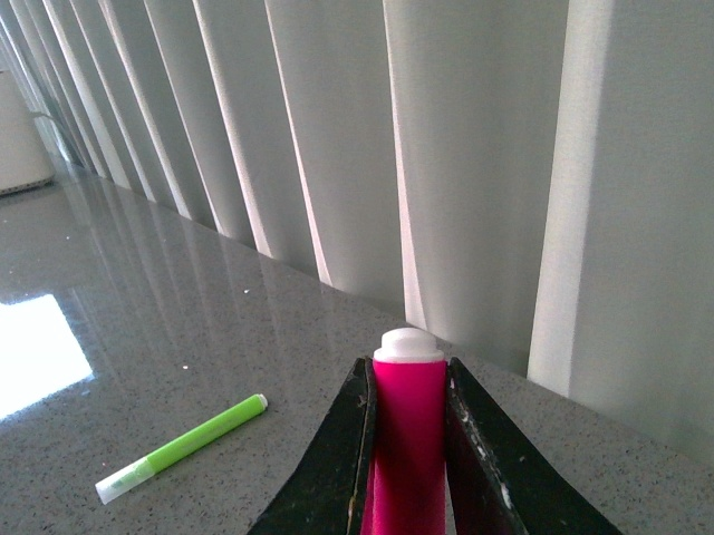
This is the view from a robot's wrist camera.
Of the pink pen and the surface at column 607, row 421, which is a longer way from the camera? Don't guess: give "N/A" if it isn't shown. surface at column 607, row 421
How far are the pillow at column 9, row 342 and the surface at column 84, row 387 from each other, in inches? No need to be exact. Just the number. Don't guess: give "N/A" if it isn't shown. N/A
